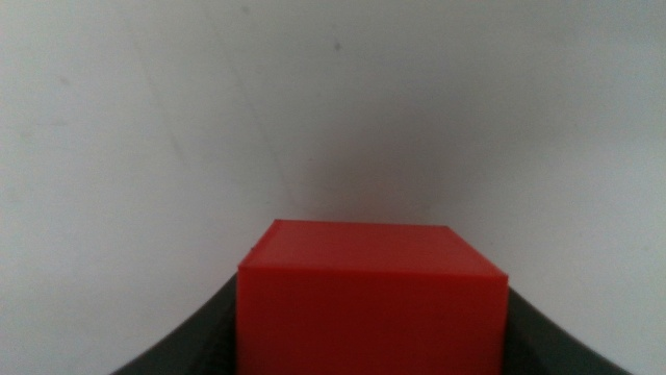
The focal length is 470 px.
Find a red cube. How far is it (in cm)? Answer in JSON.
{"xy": [373, 298], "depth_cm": 8.8}
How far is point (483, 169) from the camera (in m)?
0.153
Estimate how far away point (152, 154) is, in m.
0.148
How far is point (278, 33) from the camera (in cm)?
14.8
